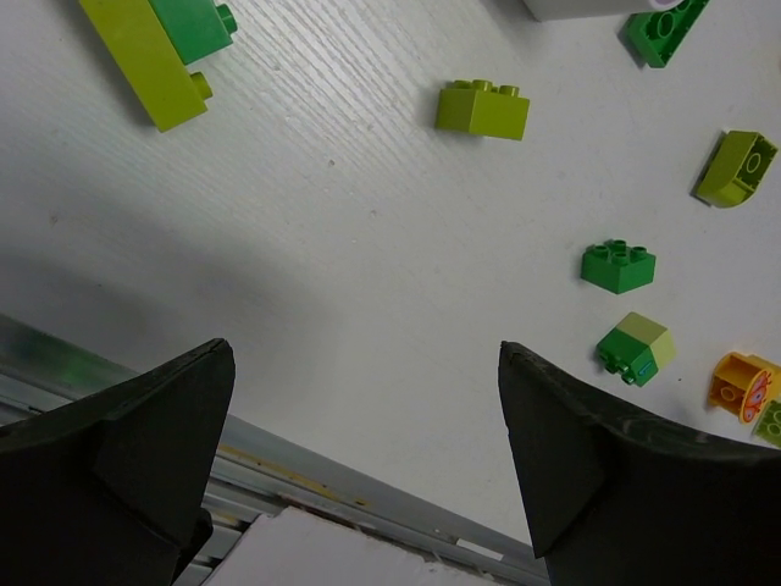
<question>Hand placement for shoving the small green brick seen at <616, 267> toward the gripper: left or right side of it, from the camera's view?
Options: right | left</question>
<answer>right</answer>
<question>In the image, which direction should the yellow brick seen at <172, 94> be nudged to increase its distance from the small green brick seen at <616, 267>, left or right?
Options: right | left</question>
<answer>left</answer>
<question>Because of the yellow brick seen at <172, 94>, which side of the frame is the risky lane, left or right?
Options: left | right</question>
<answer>left</answer>
